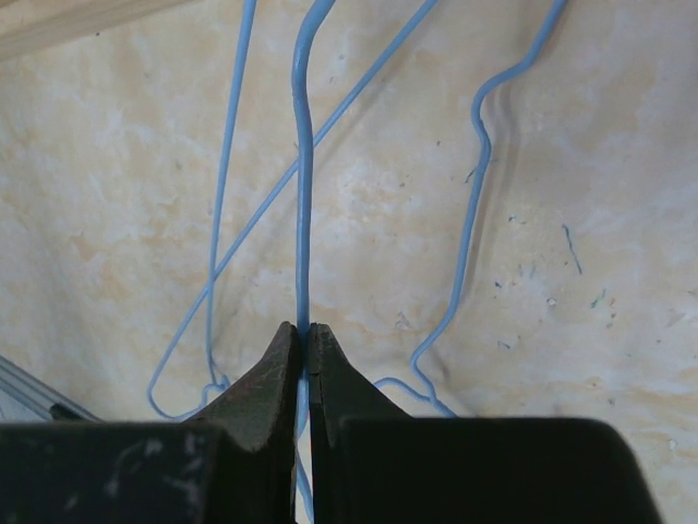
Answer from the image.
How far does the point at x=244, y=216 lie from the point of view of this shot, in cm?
About 31.2 centimeters.

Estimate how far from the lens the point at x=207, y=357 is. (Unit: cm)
About 39.1 centimeters.

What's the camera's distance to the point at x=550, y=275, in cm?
About 22.6 centimeters.

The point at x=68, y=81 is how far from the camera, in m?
About 0.356 meters.

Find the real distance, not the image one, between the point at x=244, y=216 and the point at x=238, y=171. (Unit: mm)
About 30 millimeters.

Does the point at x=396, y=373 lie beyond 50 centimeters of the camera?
No.

